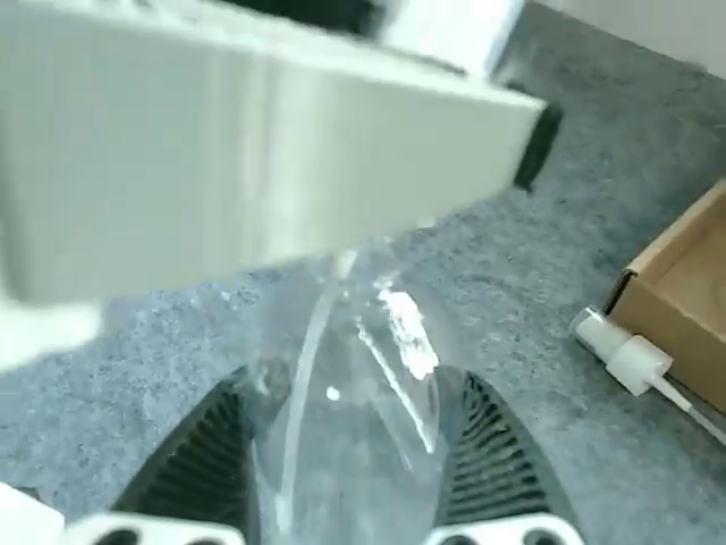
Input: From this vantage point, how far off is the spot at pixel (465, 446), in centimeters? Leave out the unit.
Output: 9.6
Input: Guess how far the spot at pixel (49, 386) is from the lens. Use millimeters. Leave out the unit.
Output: 243
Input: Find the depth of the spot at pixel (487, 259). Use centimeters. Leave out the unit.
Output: 28.5
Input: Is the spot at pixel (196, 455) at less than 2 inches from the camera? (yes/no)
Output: no
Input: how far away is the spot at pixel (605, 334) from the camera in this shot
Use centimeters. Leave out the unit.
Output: 23.3
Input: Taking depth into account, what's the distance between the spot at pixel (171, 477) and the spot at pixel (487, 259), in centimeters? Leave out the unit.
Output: 22.7
